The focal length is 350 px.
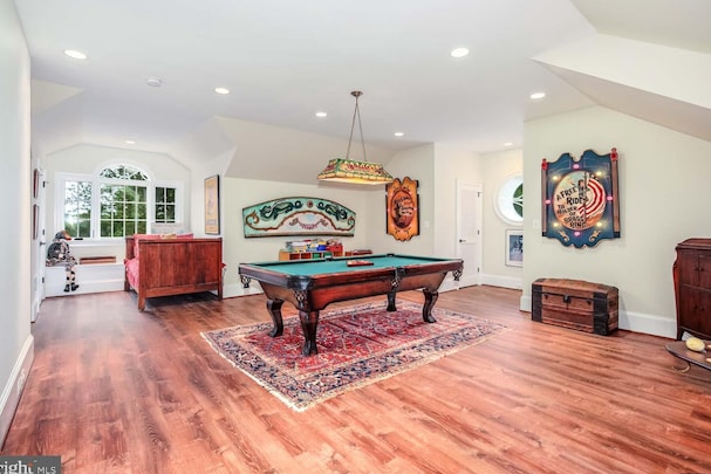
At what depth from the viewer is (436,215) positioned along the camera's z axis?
20.6ft

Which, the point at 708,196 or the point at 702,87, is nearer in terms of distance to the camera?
the point at 702,87

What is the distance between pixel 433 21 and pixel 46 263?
22.7ft

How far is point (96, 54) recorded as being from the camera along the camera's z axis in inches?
122

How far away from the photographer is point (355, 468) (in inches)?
69.4

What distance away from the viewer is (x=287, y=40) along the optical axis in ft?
9.30

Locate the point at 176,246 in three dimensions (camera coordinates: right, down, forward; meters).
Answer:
(-2.71, 0.14, 5.34)

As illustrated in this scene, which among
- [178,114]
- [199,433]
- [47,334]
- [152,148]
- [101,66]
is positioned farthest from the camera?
[152,148]

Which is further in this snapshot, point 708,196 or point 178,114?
point 178,114

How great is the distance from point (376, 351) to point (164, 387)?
1766 mm

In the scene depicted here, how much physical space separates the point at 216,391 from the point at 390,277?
1849 mm

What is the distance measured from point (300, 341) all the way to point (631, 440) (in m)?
2.68

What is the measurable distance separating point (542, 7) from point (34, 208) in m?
5.78

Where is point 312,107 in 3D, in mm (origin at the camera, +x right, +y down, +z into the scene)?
(-552, -1654, 4465)

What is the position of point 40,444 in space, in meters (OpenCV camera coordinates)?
(-1.72, 1.13, 1.94)

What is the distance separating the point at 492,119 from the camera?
4904mm

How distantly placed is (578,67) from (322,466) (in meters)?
3.52

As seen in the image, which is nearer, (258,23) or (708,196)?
(258,23)

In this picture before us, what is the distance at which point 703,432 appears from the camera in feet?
6.77

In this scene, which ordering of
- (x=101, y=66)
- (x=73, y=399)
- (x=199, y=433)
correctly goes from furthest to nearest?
(x=101, y=66), (x=73, y=399), (x=199, y=433)

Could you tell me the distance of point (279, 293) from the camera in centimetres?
348

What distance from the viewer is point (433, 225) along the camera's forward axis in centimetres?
626

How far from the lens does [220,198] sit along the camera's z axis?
6093 mm
